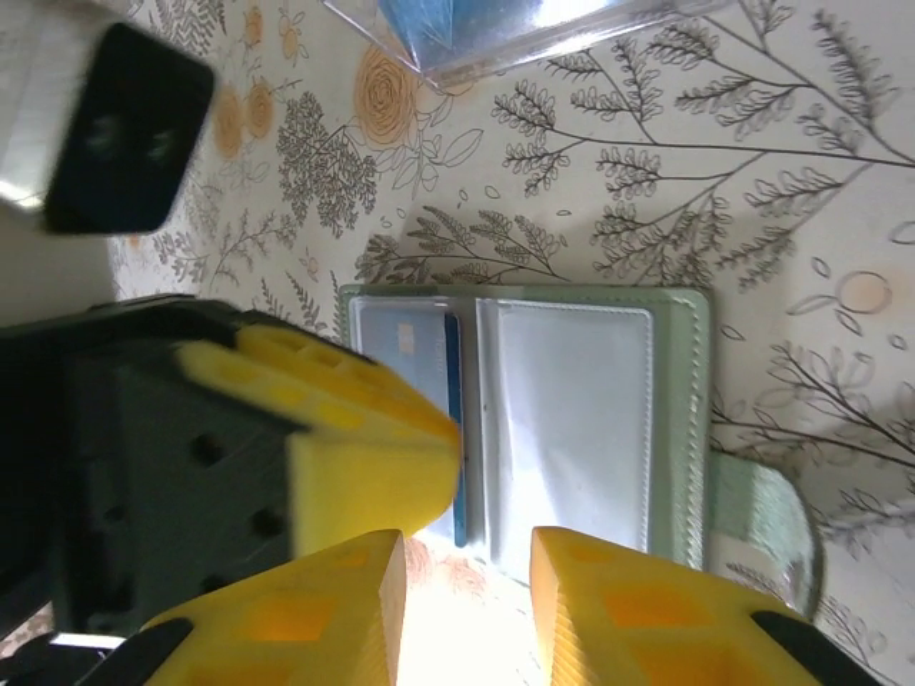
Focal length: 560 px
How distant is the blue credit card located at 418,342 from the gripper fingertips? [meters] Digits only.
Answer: 0.116
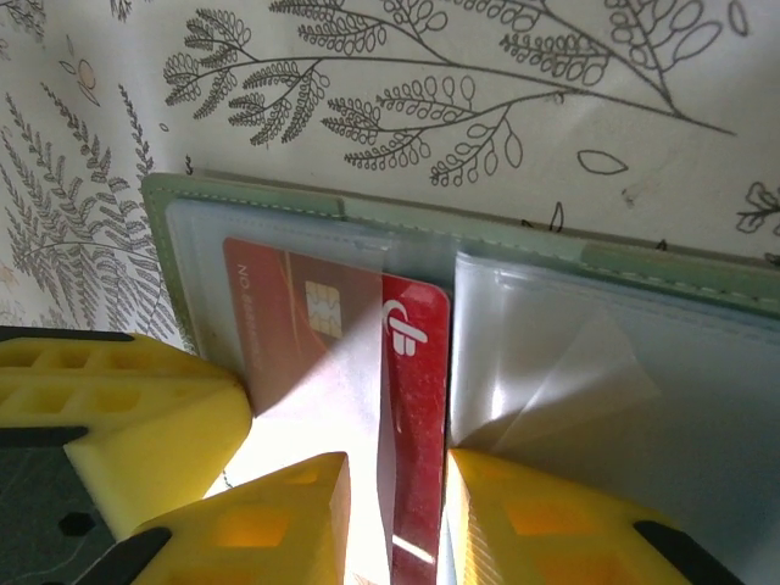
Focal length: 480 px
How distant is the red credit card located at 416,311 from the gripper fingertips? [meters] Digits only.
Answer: 0.034
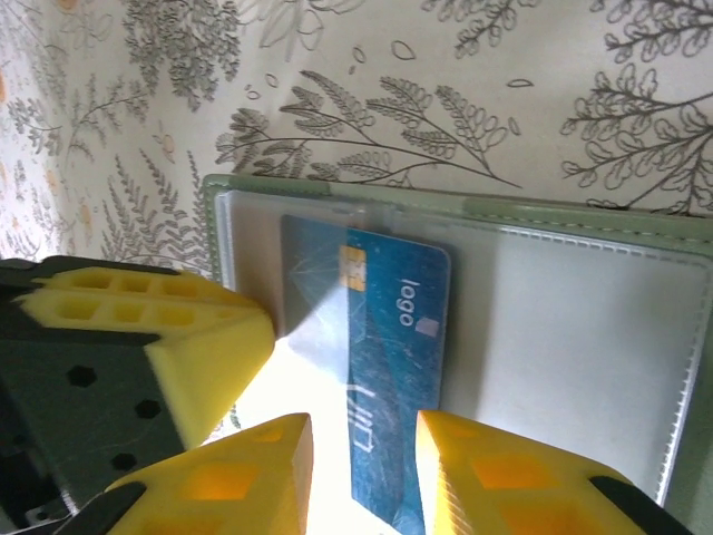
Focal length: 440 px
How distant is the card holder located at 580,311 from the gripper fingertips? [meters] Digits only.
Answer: 0.051
